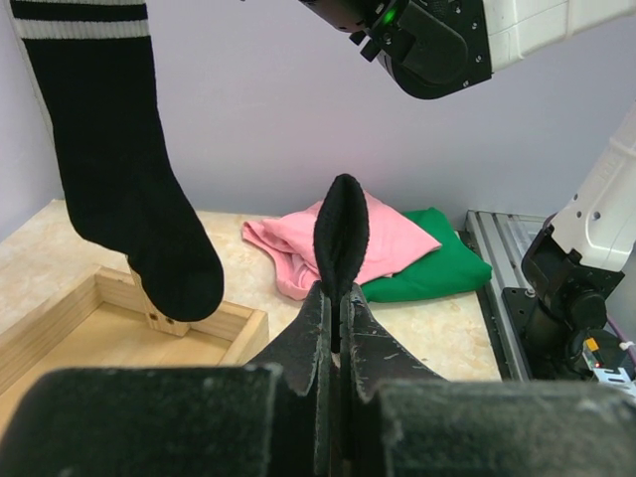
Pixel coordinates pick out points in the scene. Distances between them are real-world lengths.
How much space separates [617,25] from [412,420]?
76.9cm

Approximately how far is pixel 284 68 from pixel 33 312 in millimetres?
476

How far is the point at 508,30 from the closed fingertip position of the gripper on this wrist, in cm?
22.9

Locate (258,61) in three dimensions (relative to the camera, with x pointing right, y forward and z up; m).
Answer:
(-0.092, 0.673, 0.277)

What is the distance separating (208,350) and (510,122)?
56.9 cm

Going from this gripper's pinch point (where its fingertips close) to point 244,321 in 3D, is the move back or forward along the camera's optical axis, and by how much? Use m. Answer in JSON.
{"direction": "forward", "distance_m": 0.327}

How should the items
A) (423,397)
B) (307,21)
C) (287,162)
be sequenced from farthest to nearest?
(287,162)
(307,21)
(423,397)

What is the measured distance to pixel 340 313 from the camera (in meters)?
0.113

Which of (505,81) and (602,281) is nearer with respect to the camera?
(602,281)

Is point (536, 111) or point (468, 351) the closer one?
point (468, 351)

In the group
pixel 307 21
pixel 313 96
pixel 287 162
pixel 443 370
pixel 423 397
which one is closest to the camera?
pixel 423 397

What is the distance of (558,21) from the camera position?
276 millimetres

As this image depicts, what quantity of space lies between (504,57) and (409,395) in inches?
11.93

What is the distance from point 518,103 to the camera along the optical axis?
0.662 m

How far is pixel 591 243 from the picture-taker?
39.4cm

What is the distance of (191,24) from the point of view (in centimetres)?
65.6

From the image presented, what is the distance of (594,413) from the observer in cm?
3.1

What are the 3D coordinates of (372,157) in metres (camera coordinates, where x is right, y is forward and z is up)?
(0.094, 0.738, 0.140)

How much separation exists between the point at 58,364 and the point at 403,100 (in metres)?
0.586

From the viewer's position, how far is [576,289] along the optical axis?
413mm

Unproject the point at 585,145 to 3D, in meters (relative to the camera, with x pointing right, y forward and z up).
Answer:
(0.442, 0.684, 0.153)

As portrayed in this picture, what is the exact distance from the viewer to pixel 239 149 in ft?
2.484

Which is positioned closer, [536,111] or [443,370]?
[443,370]

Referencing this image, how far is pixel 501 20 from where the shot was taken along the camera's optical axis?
10.50 inches

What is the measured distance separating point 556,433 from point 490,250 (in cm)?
69.7

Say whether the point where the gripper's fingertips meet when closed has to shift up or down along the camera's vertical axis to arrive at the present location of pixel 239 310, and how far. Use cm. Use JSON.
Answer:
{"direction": "down", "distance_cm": 6.1}

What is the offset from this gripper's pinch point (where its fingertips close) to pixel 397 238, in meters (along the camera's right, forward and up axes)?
(0.111, 0.485, 0.020)
